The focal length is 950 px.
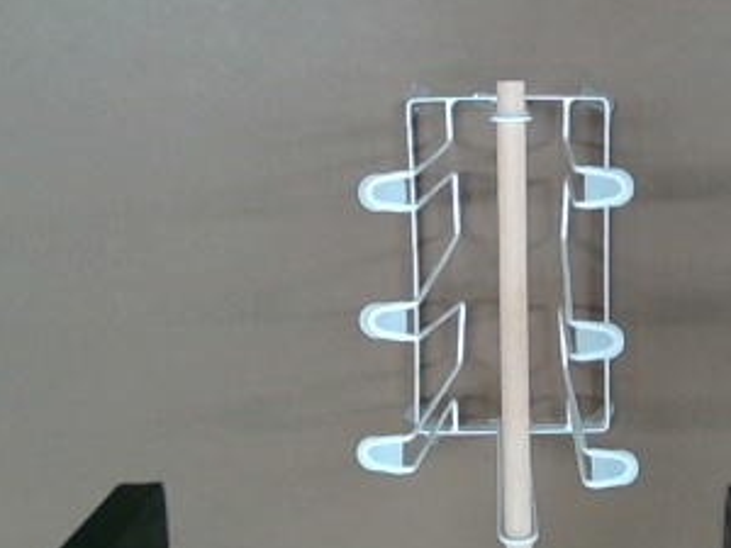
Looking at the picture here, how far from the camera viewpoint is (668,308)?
623mm

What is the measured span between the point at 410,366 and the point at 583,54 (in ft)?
0.790

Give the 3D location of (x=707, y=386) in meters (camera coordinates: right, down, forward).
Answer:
(0.234, 0.078, 0.631)

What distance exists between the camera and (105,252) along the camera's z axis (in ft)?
2.193

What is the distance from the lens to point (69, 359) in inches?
27.13

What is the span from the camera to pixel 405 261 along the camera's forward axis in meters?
0.641

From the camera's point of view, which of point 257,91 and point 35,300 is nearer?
point 257,91

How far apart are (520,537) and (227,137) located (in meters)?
0.320

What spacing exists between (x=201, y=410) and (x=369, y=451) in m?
0.209

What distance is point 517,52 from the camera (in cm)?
59.9

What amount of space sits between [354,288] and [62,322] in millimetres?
202

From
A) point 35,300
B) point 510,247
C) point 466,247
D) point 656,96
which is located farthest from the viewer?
point 35,300

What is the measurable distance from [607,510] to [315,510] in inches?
8.06

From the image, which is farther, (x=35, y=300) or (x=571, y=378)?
(x=35, y=300)

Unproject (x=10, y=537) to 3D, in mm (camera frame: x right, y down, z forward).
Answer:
(-246, 183, 725)

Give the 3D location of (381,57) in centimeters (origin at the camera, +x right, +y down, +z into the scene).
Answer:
(1.1, -14.2, 61.3)

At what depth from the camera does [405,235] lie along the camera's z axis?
637mm

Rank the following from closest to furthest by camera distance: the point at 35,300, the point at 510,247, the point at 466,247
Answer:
the point at 510,247, the point at 466,247, the point at 35,300

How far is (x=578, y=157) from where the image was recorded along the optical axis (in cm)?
60.7

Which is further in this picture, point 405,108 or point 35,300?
point 35,300

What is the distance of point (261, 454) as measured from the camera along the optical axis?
0.686 m

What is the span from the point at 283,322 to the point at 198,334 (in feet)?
0.194

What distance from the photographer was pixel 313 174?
2.089ft
